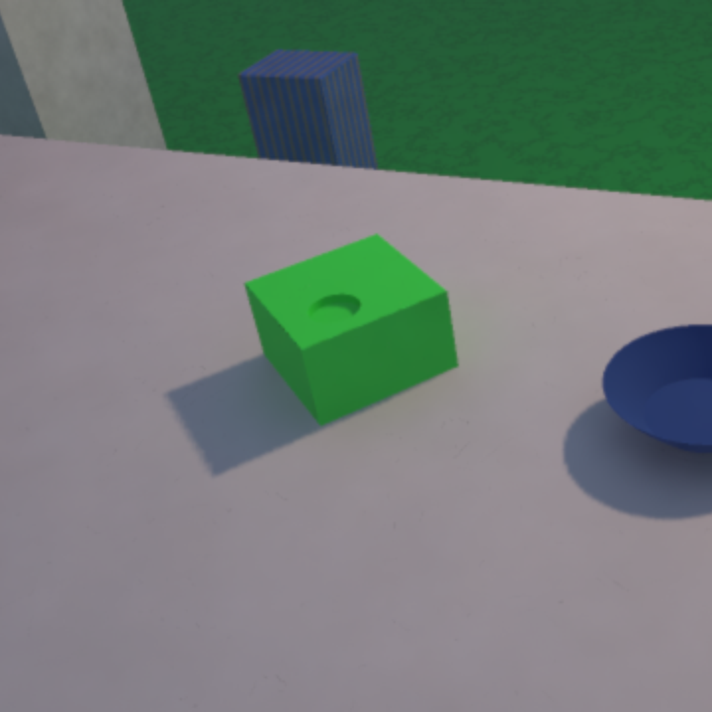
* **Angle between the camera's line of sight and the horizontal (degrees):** 34 deg
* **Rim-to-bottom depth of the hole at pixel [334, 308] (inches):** 0.2 inches
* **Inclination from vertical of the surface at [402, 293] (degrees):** 90 deg
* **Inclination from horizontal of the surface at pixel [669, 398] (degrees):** 0 deg
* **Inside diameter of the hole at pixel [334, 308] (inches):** 1.1 inches
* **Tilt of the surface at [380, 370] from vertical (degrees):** 0 deg
